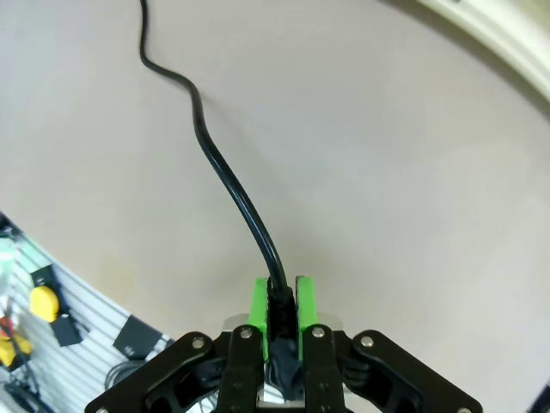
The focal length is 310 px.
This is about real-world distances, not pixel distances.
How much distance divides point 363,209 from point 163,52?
0.244 meters

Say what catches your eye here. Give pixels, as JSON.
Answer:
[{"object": "cable", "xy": [230, 190]}]

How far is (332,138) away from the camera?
0.267m

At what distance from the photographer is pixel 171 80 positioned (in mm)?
268

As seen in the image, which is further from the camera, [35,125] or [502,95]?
[35,125]

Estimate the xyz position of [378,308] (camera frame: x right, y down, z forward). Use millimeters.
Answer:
(99, 92, 280)

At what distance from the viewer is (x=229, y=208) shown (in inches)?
10.90

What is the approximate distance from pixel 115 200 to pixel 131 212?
0.023m

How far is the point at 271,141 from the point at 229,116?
0.044m

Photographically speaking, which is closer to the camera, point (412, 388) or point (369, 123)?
point (412, 388)

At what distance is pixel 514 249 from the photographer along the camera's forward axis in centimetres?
26.9

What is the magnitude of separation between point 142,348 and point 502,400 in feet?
1.800

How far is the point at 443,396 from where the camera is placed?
67 millimetres

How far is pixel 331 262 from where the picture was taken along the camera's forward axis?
0.911 feet

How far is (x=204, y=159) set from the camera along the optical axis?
274mm

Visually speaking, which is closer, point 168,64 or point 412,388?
point 412,388

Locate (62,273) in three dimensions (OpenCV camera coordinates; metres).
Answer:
(-0.369, 0.104, 0.442)

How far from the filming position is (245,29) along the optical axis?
260 mm
